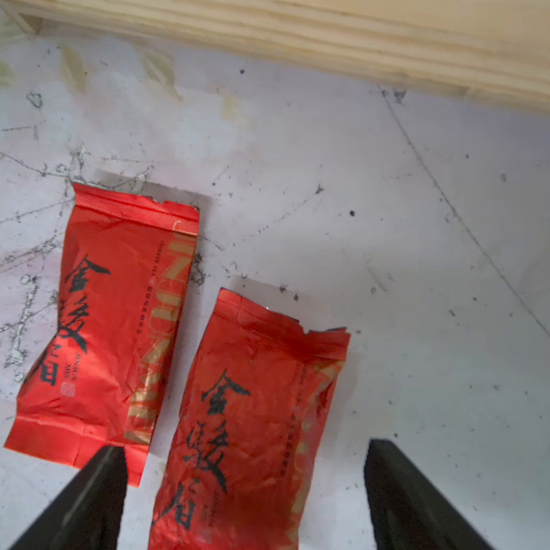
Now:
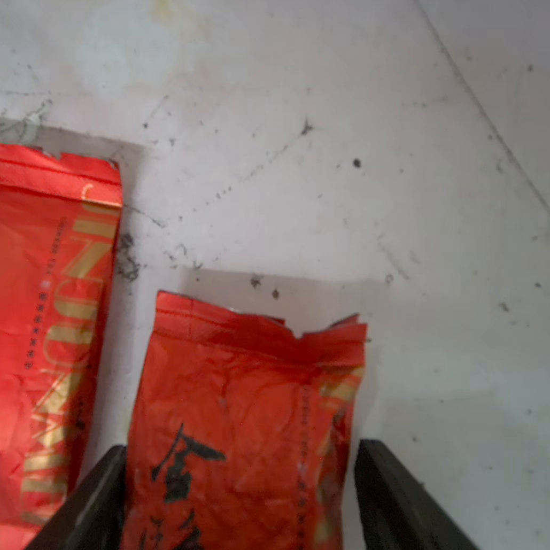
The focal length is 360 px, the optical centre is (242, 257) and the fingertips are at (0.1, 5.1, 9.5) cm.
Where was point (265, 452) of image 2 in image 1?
[274, 395]
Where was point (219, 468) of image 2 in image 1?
[244, 399]
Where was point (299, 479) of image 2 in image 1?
[292, 414]
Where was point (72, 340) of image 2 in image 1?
[166, 318]
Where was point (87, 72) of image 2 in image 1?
[178, 149]
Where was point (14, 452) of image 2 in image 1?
[126, 388]
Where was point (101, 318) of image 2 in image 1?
[181, 307]
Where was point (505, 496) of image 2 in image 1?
[454, 447]
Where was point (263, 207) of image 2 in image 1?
[289, 239]
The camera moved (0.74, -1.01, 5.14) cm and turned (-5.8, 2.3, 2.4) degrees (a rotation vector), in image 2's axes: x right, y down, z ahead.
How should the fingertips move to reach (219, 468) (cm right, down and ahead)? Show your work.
In image 1: (244, 399)
Lens distortion: small
Corrected for the turn = (244, 399) rotated by (5.8, -2.3, -2.4) degrees = (235, 359)
Parallax in y = 359 - 468 = -109 px
Pixels from centre = 359 - 257 = 102 px
Depth = (focal length * move down - pixels from centre * move ahead) / parallax = (360 * (-1.01) - 102 * 5.14) / (-109) = (-363.6 - 524.28) / (-109) = -887.88 / (-109) = 8.1 cm
Right of the camera ≈ -0.5 cm
Down from the camera ≈ 4.5 cm
Offset = (right, down, depth) - fingertips = (-0.5, 4.5, 8.1) - (0.1, 5.1, 9.5) = (-0.6, -0.6, -1.4) cm
Would the fingertips close on that exact spot? maybe
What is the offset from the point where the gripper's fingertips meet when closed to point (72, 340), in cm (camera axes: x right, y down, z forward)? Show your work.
In image 1: (166, 318)
Lens distortion: small
Corrected for the turn = (166, 318) rotated by (5.8, -2.3, -2.4) degrees = (154, 285)
Parallax in x = 154 - 72 = 82 px
Pixels from centre = 154 - 242 = -88 px
Depth = (focal length * move right - pixels from centre * move ahead) / parallax = (360 * 0.74 - (-88) * 5.14) / 82 = (266.4 - (-452.32)) / 82 = 718.72 / 82 = 8.8 cm
Right of the camera = (x - centre x) * depth / focal length = (72 - 242) * 8.8 / 360 = -4.2 cm
Down from the camera = (y - centre y) * depth / focal length = (340 - 257) * 8.8 / 360 = 2.0 cm
Offset = (right, down, depth) - fingertips = (-4.2, 2.0, 8.8) - (0.1, 5.1, 9.5) = (-4.3, -3.1, -0.7) cm
Would the fingertips close on that exact spot? no
